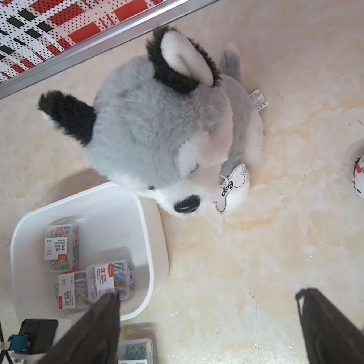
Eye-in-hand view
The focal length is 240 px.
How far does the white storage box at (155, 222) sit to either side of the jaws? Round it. 8 centimetres to the left
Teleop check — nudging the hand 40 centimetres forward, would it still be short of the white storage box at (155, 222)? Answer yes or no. no
